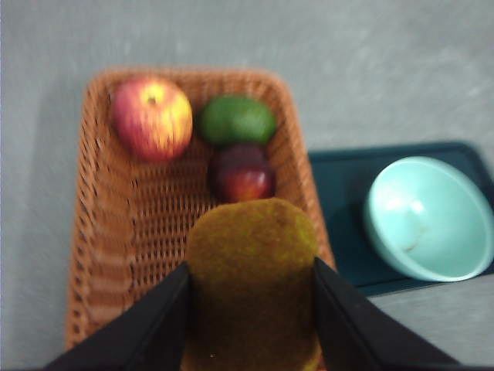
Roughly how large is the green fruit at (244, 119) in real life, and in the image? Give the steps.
Physical size ≈ 7.4 cm
Edges: (199, 121), (274, 118)
Size in pixels = √((274 - 199)² + (121 - 118)²) = 75 px
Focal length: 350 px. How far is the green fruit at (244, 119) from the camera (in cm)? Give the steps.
Distance = focal length × physical size / size in pixels = 350 × 7.4 / 75 = 34.5 cm
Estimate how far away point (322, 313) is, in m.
0.103
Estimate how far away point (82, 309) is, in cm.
24.4
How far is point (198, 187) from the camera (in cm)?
35.3
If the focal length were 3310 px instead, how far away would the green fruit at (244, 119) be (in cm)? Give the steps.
Distance = focal length × physical size / size in pixels = 3310 × 7.4 / 75 = 326.6 cm
